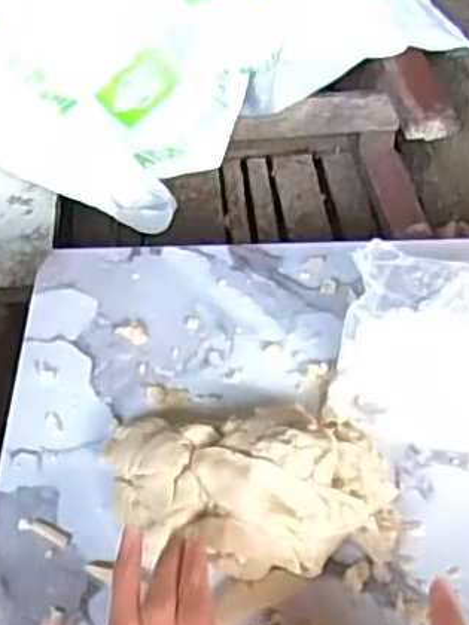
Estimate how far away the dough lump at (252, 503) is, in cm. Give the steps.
Edge pixels: (113, 503), (396, 487)
Physical span ≈ 15.1 cm
Span in the image = √((396 - 113)² + (503 - 487)²) = 283 px
Focal length ≈ 840 px
Depth = focal length × physical span / span in the image = 840 × 15.1 / 283 = 44.8 cm
